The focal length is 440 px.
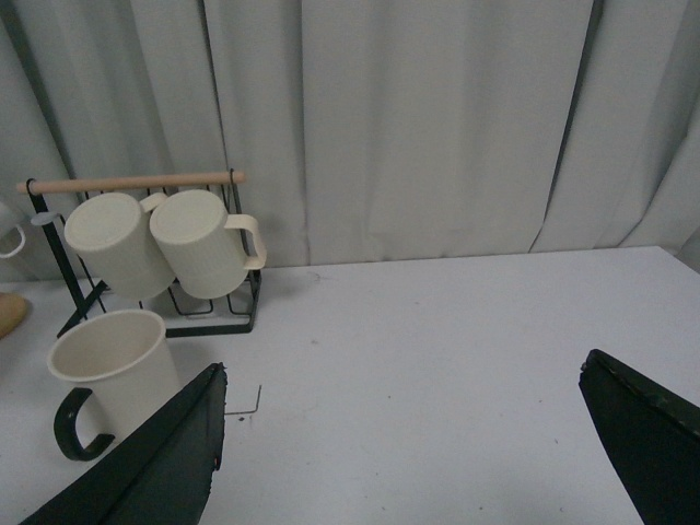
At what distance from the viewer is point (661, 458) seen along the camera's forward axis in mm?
77

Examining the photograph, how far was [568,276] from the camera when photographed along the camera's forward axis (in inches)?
24.56

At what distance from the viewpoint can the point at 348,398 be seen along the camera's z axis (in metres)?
0.44

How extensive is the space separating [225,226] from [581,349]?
0.41 meters

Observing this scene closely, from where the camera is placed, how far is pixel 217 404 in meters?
0.09

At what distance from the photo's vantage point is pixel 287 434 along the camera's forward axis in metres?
0.40

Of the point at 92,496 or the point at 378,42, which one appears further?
the point at 378,42

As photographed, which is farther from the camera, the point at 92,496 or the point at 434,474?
the point at 434,474

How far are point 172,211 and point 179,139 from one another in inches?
4.91

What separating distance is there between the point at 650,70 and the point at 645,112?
5.0 centimetres

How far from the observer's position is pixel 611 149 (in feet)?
1.82

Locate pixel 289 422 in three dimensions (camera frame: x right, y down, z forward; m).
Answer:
(-0.058, 0.146, 0.411)

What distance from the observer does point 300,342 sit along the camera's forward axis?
0.51 metres

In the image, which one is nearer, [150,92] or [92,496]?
[92,496]

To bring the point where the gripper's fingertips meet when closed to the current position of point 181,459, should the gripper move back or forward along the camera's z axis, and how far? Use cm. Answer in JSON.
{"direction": "back", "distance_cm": 2.3}

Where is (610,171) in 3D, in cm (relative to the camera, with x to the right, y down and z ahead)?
(34.7, -12.9, 57.6)

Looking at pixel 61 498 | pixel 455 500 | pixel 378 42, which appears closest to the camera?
pixel 61 498

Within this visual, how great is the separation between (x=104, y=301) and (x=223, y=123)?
0.28 m

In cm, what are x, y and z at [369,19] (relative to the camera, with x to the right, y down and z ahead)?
(2.0, -26.1, 45.5)

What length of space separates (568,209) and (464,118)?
0.709 ft

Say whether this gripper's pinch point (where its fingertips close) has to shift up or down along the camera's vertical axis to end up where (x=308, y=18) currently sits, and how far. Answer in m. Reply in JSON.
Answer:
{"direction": "up", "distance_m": 0.280}

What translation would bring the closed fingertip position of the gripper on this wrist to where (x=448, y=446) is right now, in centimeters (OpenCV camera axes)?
(7.9, 13.6, 28.4)

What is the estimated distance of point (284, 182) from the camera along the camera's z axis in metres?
0.56

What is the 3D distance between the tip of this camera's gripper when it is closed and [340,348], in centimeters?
40.9

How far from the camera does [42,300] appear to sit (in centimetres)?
60.1

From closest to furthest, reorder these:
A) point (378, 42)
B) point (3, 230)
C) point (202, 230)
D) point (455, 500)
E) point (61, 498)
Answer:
point (61, 498) < point (455, 500) < point (202, 230) < point (378, 42) < point (3, 230)

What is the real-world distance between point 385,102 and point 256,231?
0.713 feet
